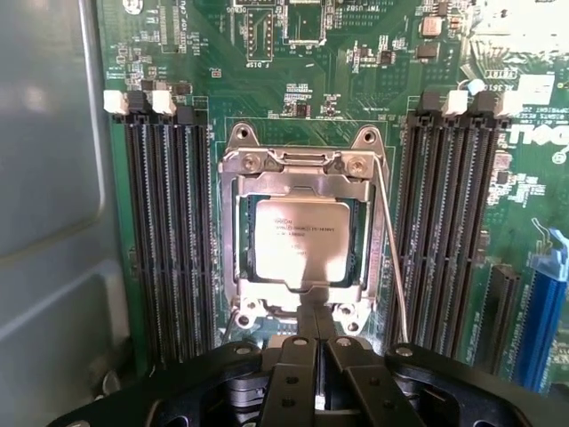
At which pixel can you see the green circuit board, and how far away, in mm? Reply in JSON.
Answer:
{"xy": [293, 89], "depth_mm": 150}

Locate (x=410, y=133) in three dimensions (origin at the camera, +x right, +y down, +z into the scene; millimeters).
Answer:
(53, -35, 148)

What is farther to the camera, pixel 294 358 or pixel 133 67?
pixel 133 67

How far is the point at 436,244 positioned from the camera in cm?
15.9

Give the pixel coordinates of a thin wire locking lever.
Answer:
(394, 257)

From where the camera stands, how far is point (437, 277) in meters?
0.164

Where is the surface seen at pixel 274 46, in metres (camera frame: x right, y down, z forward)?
(-0.004, -0.072, 0.146)

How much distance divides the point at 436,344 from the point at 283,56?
0.507 feet

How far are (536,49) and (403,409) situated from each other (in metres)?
0.148

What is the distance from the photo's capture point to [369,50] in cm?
14.3

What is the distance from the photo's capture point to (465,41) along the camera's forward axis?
140 mm

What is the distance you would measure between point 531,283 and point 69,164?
0.212 metres

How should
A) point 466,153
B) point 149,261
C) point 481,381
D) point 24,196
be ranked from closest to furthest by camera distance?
point 481,381 < point 24,196 < point 466,153 < point 149,261

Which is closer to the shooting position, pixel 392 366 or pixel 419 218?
pixel 392 366

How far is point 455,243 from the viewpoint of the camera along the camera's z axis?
15.9 centimetres

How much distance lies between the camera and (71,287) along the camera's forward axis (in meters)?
0.145

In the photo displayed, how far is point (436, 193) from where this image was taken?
153mm

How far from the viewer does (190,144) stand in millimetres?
159

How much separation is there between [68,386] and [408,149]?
0.586 ft

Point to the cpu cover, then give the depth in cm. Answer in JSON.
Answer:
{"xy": [298, 182], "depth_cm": 15.3}
